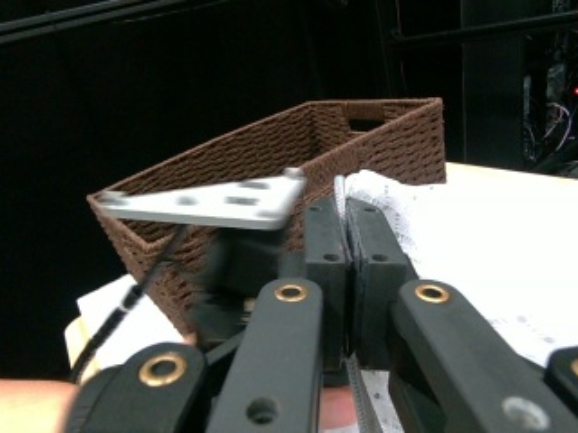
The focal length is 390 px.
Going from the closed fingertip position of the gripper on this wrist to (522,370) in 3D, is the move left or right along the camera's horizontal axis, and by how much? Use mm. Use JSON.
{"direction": "right", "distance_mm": 18}

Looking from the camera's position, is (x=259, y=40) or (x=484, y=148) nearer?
(x=259, y=40)

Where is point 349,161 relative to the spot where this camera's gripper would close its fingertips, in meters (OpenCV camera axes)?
(0.050, -0.064, 0.293)

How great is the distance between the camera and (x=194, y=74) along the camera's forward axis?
1.179 metres

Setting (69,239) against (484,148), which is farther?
(484,148)

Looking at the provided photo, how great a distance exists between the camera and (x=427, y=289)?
2.87 inches

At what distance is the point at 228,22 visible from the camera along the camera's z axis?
1.190 metres

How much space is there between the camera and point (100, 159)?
110.5 cm

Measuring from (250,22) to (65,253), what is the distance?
0.876 meters

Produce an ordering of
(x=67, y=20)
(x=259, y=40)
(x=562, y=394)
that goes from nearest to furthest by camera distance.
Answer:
(x=562, y=394), (x=67, y=20), (x=259, y=40)

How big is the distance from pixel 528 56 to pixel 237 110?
1.200 meters

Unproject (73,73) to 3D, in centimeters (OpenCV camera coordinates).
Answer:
(-55.4, -37.0, 102.6)

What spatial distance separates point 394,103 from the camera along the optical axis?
0.518m

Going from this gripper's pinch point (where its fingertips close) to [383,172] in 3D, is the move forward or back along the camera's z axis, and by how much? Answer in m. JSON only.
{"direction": "forward", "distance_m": 0.325}

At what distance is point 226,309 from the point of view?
0.613 ft

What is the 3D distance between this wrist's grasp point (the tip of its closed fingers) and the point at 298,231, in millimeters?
280

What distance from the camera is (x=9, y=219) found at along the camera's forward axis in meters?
1.033

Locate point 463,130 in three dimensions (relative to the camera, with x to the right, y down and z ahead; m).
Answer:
(0.658, -0.324, 1.451)

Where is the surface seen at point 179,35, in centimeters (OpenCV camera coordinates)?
(-31.1, -52.0, 113.0)

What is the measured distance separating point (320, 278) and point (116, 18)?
1.180 meters

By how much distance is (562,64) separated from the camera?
62.90 inches

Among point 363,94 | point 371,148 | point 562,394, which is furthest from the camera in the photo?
point 363,94

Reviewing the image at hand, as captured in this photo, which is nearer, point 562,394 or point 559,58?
point 562,394

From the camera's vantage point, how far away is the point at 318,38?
1.370 m

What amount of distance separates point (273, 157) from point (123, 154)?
26.07 inches

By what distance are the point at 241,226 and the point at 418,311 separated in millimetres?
103

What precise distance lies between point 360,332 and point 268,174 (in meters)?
0.575
